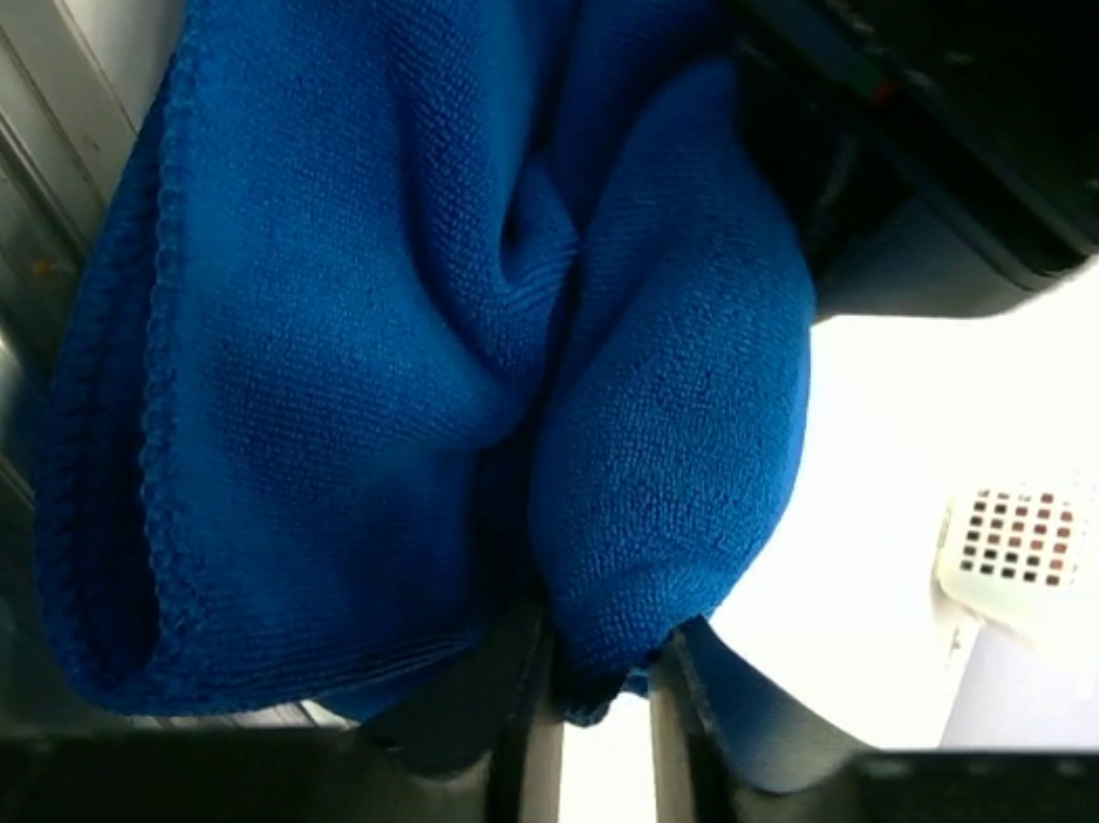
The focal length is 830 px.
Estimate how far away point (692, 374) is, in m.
0.122
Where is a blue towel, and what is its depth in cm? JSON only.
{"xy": [437, 337], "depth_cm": 12.7}
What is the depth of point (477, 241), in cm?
12.5
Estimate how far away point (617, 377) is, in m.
0.123
